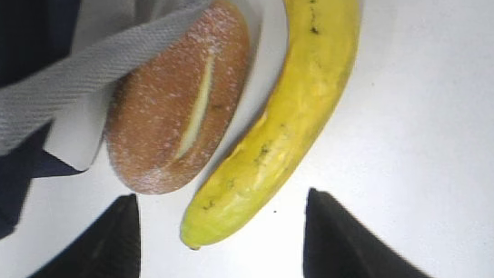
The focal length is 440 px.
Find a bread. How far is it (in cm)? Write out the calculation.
Pixel: (172, 107)
Edge pixels: (151, 60), (219, 140)
Apparent span = √((219 − 151)² + (140 − 60)²) = 105 px
Real span ≈ 6.1 cm
Depth = focal length × real span / apparent span = 440 × 6.1 / 105 = 25.6 cm
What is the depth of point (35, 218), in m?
0.383
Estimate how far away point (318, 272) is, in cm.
10.5
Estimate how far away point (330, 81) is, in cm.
23.6
